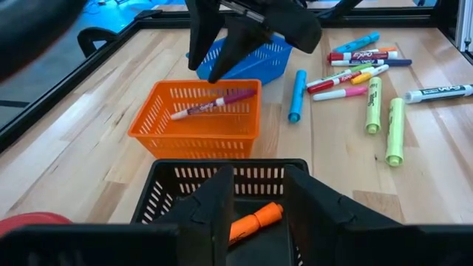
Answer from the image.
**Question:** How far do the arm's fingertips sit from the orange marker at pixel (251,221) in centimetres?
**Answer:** 13.7

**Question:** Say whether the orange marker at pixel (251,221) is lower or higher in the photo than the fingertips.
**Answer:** lower

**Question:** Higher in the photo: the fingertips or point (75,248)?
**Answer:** the fingertips

